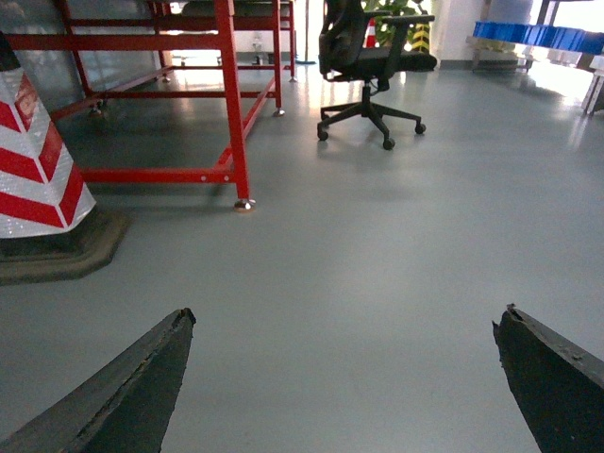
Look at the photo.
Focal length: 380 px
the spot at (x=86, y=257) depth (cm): 108
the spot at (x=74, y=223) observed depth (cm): 108
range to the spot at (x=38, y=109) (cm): 100
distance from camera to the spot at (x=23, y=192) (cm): 99
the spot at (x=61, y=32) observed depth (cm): 227
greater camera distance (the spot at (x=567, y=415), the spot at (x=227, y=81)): spot at (x=227, y=81)
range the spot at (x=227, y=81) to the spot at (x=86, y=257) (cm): 66
